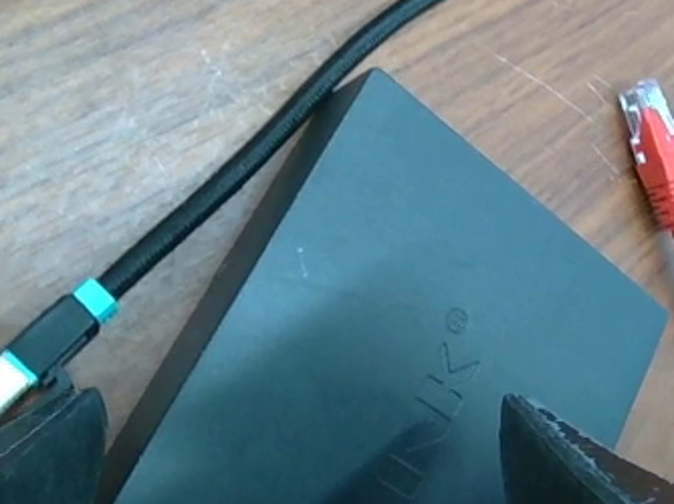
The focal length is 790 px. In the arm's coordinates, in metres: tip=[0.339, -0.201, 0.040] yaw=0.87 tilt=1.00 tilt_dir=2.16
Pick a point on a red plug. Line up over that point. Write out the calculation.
Red plug: at (656, 134)
Spot straight below the gripper: (292, 411)
Offset right in the image ≈ 0.113 m
Offset up in the image ≈ 0.073 m
Image right, in the arm's axes = (cos(yaw), sin(yaw)) = (cos(0.87), sin(0.87)) = (0.645, 0.764)
Image up, in the arm's axes = (-sin(yaw), cos(yaw)) = (-0.764, 0.645)
Move = offset right × image right + offset up × image up = 0.113 × (0.645, 0.764) + 0.073 × (-0.764, 0.645) = (0.017, 0.133) m
Goal = tip + move = (0.339, -0.201) + (0.017, 0.133) = (0.356, -0.068) m
Distance to move = √(0.017² + 0.133²) = 0.134 m
Already lined up (within 0.02 m)? 0.134 ≥ 0.02, so no
